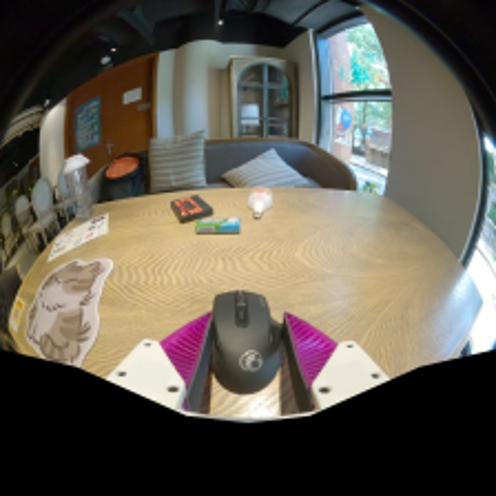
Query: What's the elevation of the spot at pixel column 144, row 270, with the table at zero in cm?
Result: 0 cm
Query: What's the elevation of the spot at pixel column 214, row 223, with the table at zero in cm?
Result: 2 cm
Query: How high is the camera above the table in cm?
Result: 19 cm
